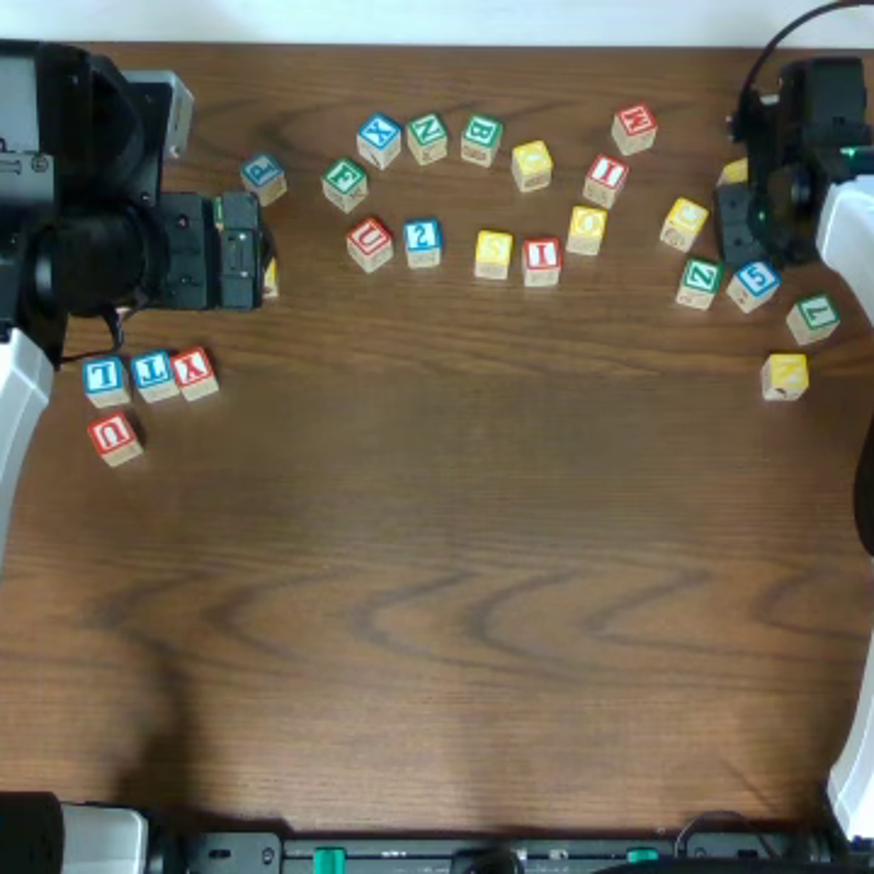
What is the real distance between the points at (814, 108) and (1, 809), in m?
0.671
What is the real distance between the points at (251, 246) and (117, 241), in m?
0.083
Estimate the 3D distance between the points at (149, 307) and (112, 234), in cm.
6.9
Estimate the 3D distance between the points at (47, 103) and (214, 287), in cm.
15.5
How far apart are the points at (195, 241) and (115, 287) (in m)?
0.058
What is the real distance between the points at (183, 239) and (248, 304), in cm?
5.2
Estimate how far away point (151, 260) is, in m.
0.605
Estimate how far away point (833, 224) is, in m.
0.705
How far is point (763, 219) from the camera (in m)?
0.867
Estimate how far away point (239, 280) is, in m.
0.635
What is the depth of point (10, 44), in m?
0.490
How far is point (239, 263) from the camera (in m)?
0.633
